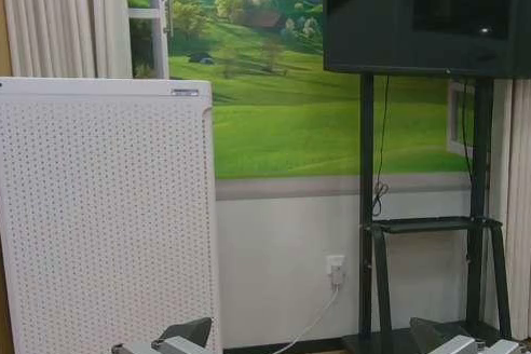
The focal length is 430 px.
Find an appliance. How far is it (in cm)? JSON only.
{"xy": [106, 256], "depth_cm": 113.5}
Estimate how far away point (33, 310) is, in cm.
111.8
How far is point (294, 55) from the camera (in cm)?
166.9
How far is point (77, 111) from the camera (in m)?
1.071
